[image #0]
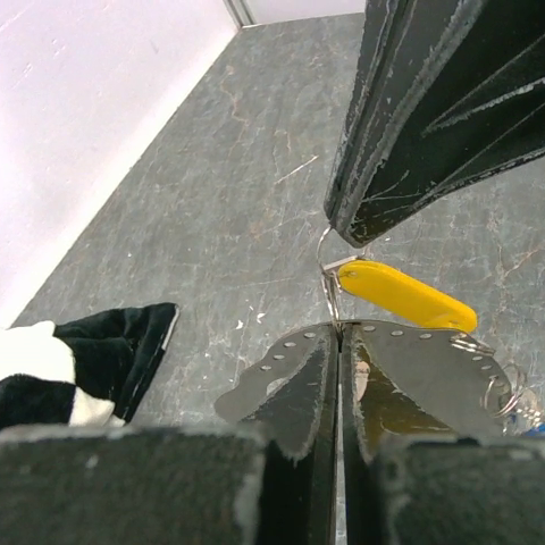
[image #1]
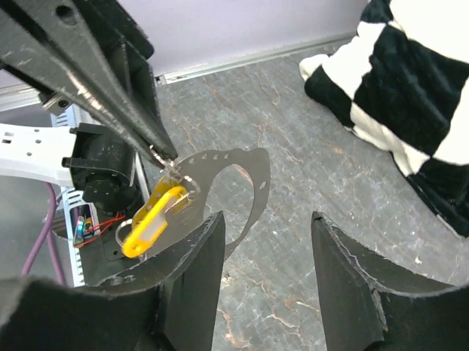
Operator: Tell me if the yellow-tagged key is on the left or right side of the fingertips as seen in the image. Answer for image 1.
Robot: left
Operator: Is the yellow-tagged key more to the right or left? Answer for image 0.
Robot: right
